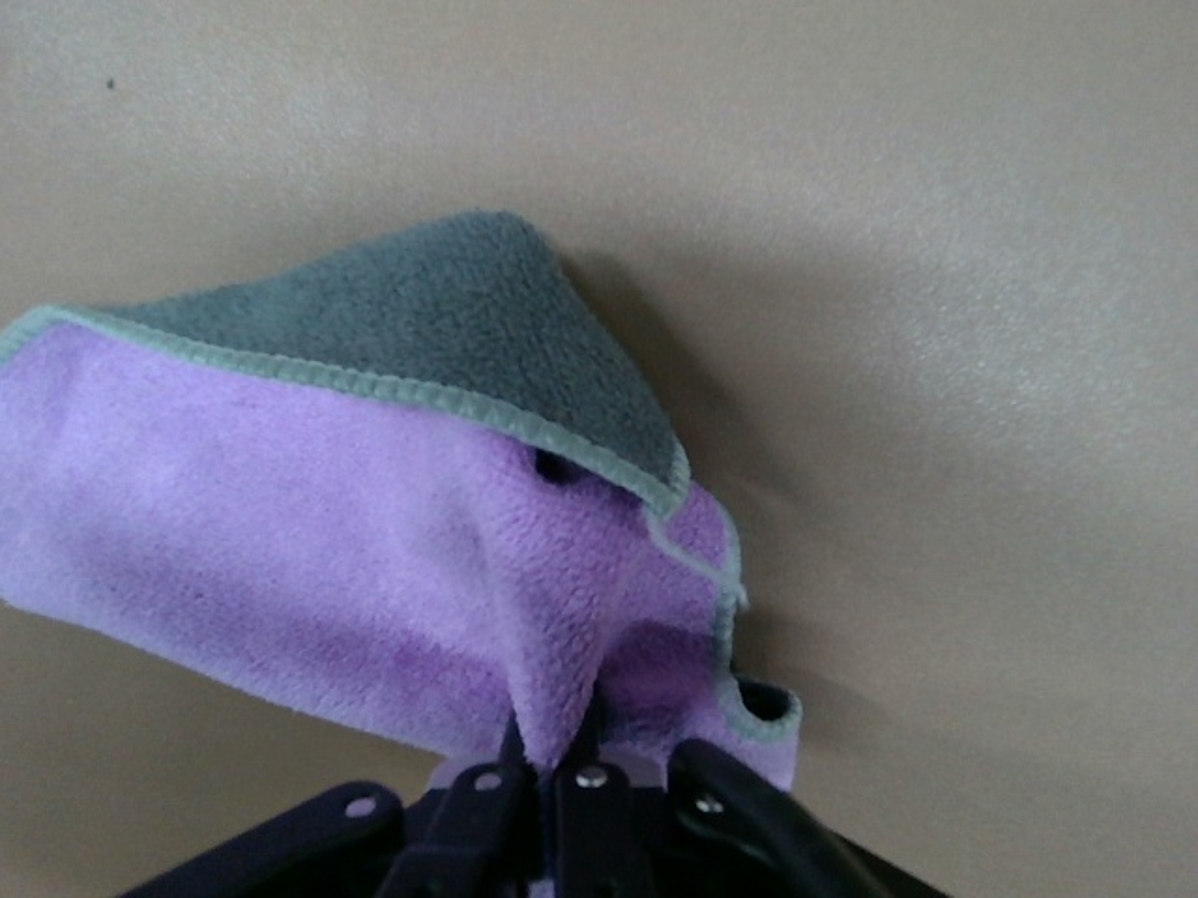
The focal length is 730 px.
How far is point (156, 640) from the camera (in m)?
0.166
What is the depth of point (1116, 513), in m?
0.137
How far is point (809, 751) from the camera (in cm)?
15.8
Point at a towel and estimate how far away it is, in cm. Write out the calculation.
Location: (371, 485)
Edge pixels: (382, 733), (426, 223)
Apparent span = √((426 - 382)² + (733 - 223)²) = 512 px
Physical span ≈ 11.0 cm
Distance from the camera = focal length · physical span / apparent span = 730 · 11.0 / 512 = 15.7 cm
